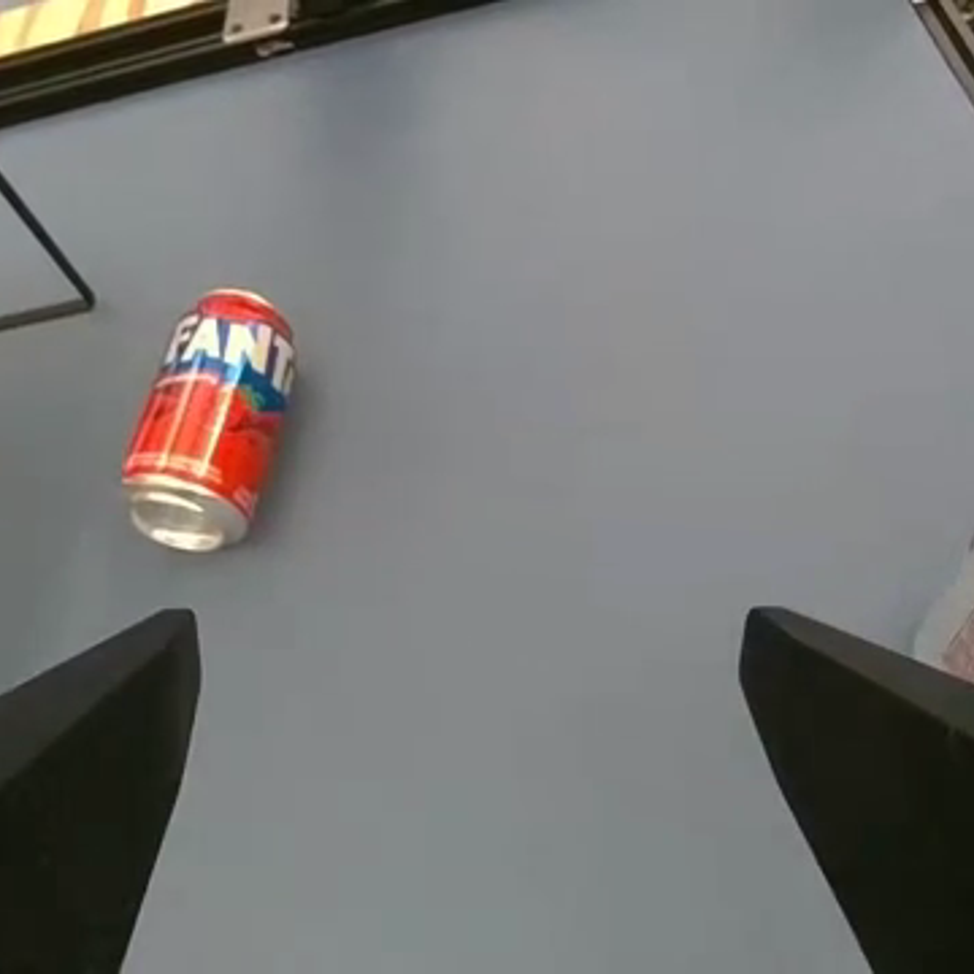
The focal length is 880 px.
Q1. Measure the red can at pixel (215, 407) for me, longest side. I need it in millimetres. Number only.
A1. 128

Q2. How wide should I open the fingers to get around the red can at pixel (215, 407)? I need it in millimetres. Number only.
A2. 59

